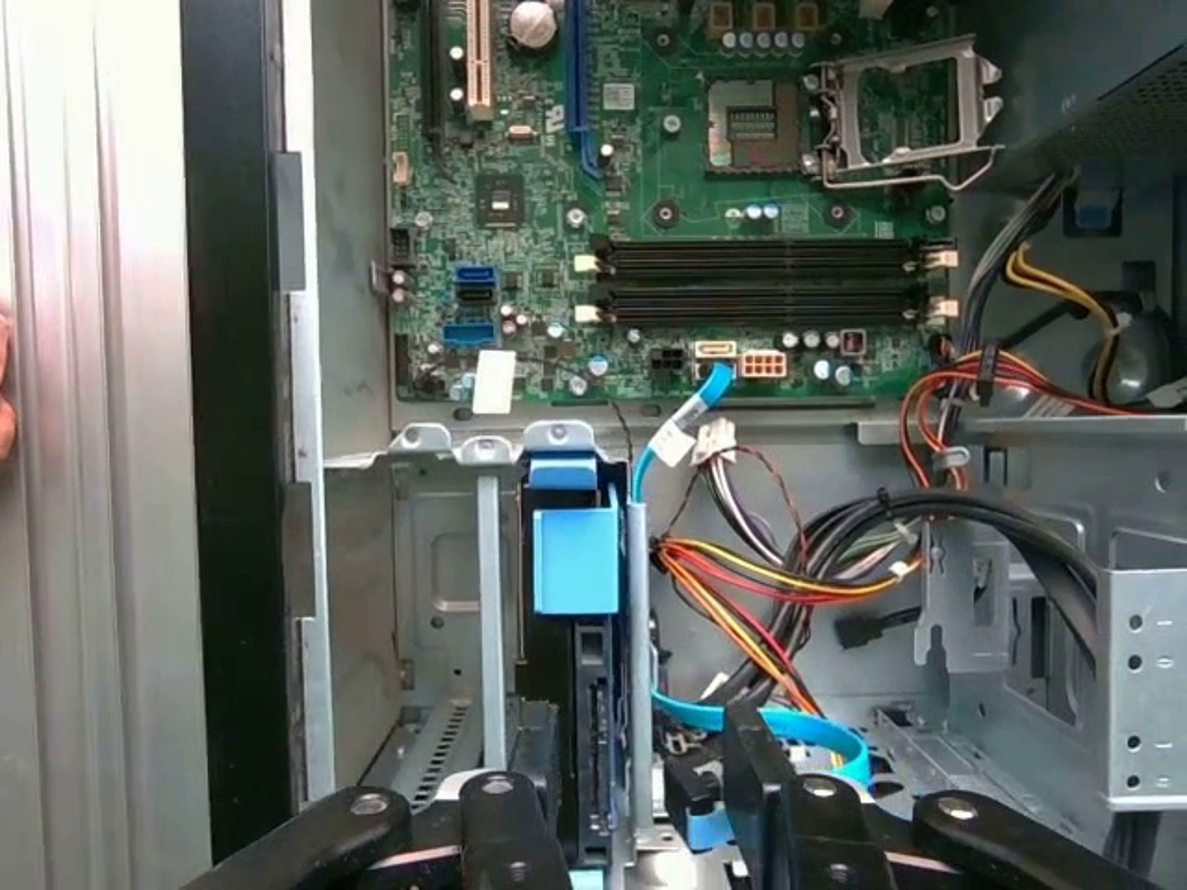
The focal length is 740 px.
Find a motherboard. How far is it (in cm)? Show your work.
Location: (627, 212)
Endpoints: (390, 201), (948, 201)
Apparent size = 948 − 390 = 558 px
Physical size ≈ 24.2 cm
Distance from the camera = focal length × physical size ÷ apparent size = 740 × 24.2 ÷ 558 = 32.1 cm
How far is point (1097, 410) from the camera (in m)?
0.281
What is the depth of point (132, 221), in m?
0.333
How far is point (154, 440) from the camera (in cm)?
33.8
